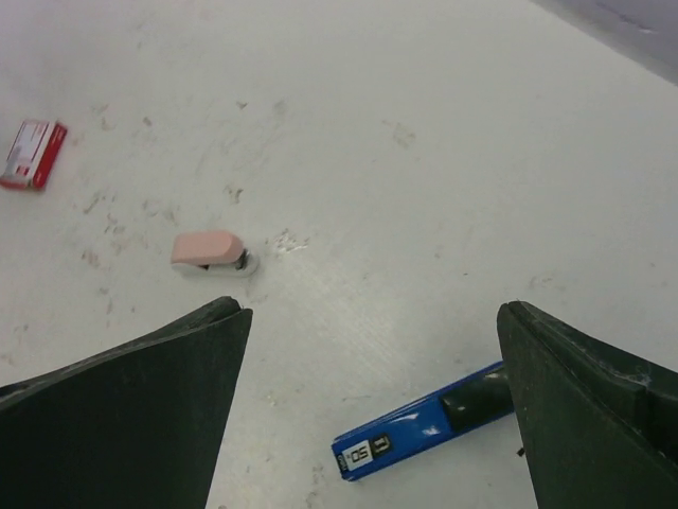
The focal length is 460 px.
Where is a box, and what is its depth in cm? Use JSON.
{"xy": [38, 138], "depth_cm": 42.0}
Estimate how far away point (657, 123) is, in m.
0.414
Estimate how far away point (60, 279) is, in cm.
39.1
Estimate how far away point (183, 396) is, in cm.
10.2
